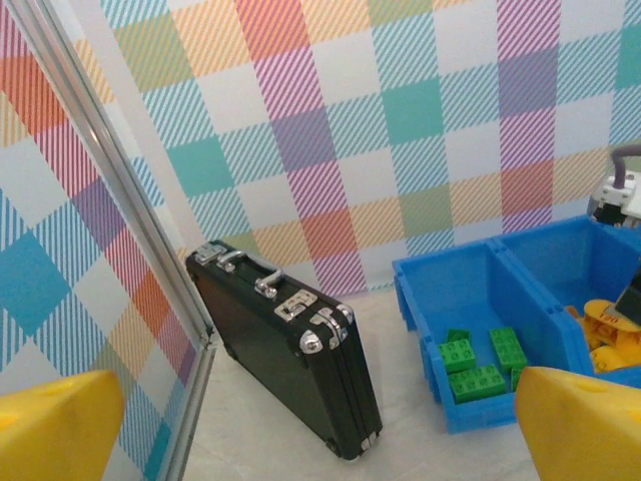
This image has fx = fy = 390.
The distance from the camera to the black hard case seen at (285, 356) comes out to 0.416 m.
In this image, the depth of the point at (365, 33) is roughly 0.553 m.
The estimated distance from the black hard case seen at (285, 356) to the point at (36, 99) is 0.450 m.
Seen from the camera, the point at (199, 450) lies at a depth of 0.535 m.
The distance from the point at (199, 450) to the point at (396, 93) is 0.585 m.
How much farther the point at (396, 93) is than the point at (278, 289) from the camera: 0.155 m.
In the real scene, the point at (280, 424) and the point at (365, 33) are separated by 0.559 m, point to point.
